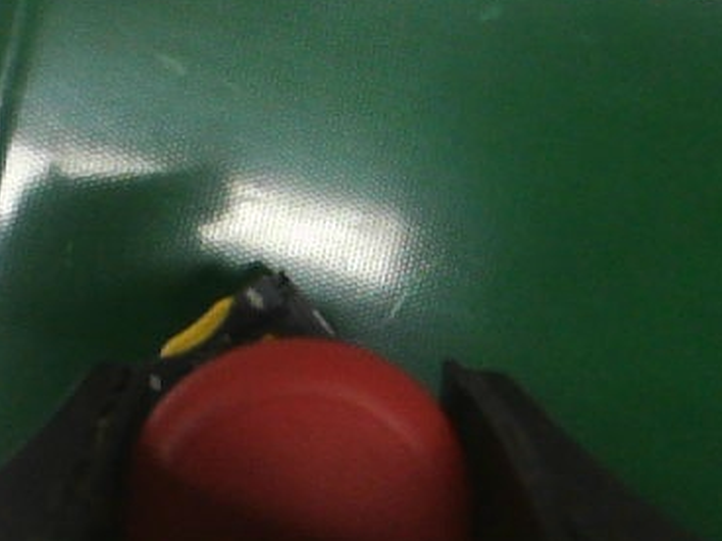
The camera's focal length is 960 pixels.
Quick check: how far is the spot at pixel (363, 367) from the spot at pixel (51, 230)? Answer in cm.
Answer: about 7.9 centimetres
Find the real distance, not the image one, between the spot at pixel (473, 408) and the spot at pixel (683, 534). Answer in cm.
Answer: about 3.1 centimetres
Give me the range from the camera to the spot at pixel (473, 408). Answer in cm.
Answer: about 11.3 centimetres
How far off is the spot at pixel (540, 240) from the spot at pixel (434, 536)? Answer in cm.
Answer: about 8.9 centimetres
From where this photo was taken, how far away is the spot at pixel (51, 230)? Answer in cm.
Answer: about 16.6 centimetres
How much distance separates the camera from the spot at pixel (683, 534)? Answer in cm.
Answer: about 8.7 centimetres
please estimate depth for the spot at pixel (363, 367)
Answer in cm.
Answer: about 11.2 centimetres
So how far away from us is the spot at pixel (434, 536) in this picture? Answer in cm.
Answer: about 10.7 centimetres
